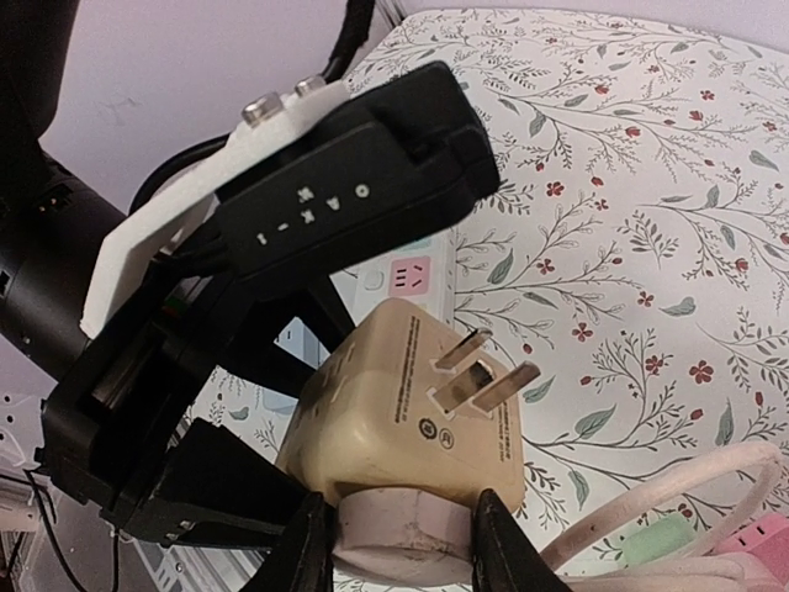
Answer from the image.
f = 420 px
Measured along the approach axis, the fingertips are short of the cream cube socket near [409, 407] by 0.014m.
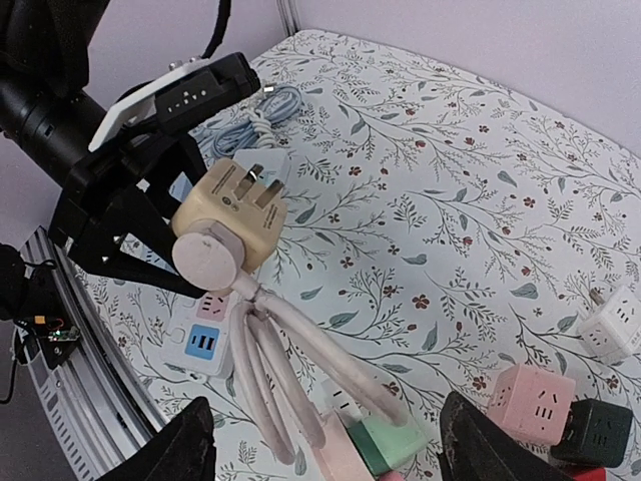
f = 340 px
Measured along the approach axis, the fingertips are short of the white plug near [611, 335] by 0.112m.
